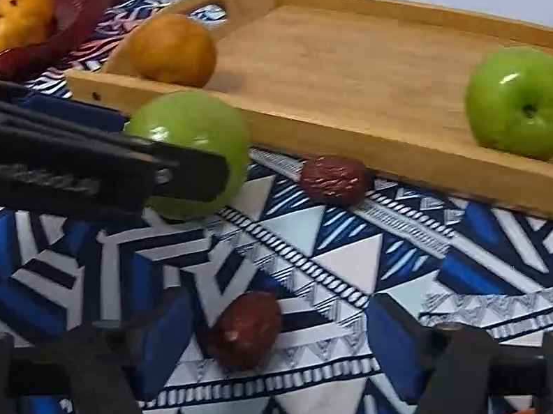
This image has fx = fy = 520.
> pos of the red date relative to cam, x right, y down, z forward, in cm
(-1.0, 5.1, 16.5)
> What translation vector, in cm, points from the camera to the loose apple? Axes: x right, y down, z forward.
(-3.1, -2.2, 21.3)
